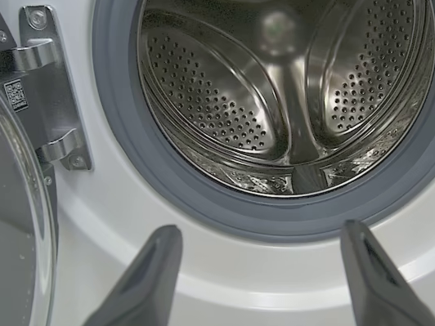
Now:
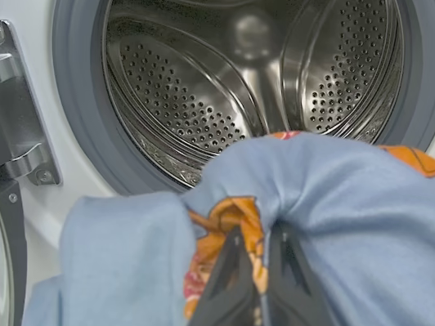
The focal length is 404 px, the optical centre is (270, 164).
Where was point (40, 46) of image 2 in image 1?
[81, 32]
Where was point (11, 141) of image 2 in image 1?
[47, 125]
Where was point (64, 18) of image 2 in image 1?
[105, 6]
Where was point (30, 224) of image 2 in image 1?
[62, 208]
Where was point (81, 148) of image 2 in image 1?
[114, 135]
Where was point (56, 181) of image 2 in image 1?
[87, 167]
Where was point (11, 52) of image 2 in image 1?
[52, 37]
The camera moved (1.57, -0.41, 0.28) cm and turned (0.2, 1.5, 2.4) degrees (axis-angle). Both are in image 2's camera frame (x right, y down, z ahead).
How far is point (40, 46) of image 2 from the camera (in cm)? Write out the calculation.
In image 1: (81, 32)
Lens distortion: small
Corrected for the turn = (81, 32) rotated by (-0.2, -1.5, -2.4) degrees = (63, 40)
Parallax in x = 63 − 40 = 23 px
Pixels from centre = 63 − 270 = -207 px
Depth = (focal length × move right − pixels from centre × move ahead) / parallax = (404 × 1.57 − (-207) × 0.28) / 23 = (634.28 − (-57.96)) / 23 = 692.24 / 23 = 30.1 cm
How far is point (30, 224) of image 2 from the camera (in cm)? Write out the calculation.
In image 1: (62, 208)
Lens distortion: small
Corrected for the turn = (62, 208) rotated by (-0.2, -1.5, -2.4) degrees = (50, 219)
Parallax in x = 50 − 30 = 20 px
Pixels from centre = 50 − 270 = -220 px
Depth = (focal length × move right − pixels from centre × move ahead) / parallax = (404 × 1.57 − (-220) × 0.28) / 20 = (634.28 − (-61.6)) / 20 = 695.88 / 20 = 34.8 cm
